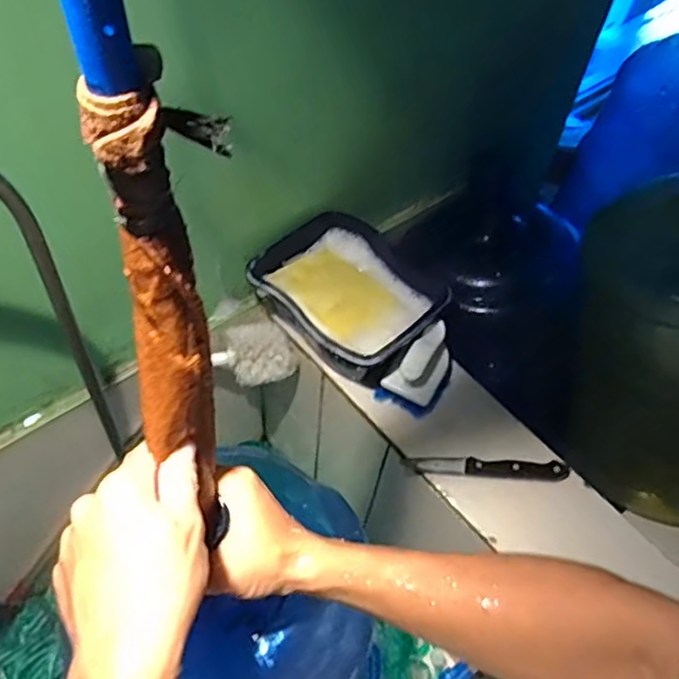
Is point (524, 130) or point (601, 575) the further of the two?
point (524, 130)

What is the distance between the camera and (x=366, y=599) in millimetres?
416

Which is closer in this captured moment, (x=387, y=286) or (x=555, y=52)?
(x=387, y=286)

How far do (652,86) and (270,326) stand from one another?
545 millimetres

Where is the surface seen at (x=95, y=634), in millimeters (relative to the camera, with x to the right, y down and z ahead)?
(-114, 138, 298)

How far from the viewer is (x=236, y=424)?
1.050 metres

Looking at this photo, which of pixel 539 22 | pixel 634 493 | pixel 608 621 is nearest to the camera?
pixel 608 621

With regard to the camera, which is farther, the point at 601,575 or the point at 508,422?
the point at 508,422

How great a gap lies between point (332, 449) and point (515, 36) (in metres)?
0.723

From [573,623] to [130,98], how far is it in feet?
1.200

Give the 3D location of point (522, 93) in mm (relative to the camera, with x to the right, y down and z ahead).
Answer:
(307, -413, 1065)

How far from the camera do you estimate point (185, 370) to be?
1.122 feet

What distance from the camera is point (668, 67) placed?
0.792 m

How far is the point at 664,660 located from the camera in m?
0.354

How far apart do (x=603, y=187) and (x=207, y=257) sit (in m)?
0.612

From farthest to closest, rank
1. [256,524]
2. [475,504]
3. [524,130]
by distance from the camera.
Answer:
1. [524,130]
2. [475,504]
3. [256,524]

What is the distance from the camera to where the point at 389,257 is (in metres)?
0.781

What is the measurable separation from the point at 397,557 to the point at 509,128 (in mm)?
879

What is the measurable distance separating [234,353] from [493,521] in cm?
35.4

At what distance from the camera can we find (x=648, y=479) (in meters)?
0.819

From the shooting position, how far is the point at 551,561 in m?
0.411

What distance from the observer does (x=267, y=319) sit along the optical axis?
806 millimetres

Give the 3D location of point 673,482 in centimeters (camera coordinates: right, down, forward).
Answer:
(42.0, 17.9, 79.7)
